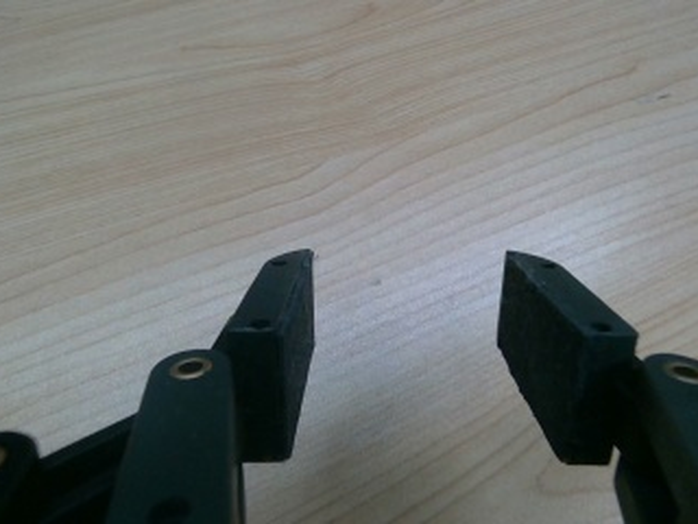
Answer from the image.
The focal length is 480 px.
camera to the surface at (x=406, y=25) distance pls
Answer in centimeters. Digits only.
23.5
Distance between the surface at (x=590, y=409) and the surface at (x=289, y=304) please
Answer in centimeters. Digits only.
5.1
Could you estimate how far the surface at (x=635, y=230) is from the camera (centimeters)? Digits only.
16.8
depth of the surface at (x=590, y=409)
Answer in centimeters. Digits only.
7.3
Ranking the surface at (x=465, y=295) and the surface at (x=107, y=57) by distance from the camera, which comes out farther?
surface at (x=107, y=57)
